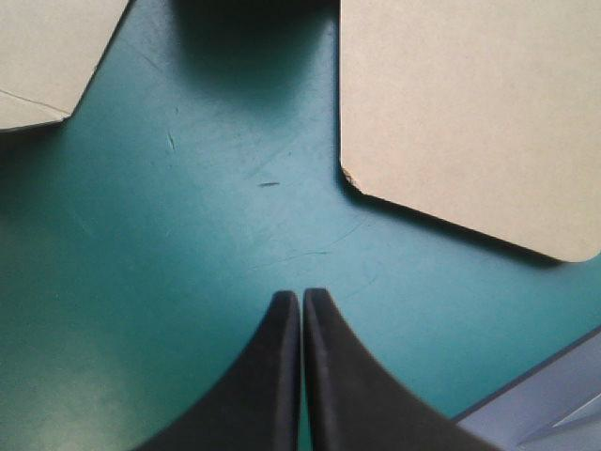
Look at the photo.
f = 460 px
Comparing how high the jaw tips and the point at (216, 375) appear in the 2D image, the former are higher.
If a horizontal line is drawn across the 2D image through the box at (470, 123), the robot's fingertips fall below it.
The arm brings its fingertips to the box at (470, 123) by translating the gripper 86mm right, 26mm up and 129mm forward.
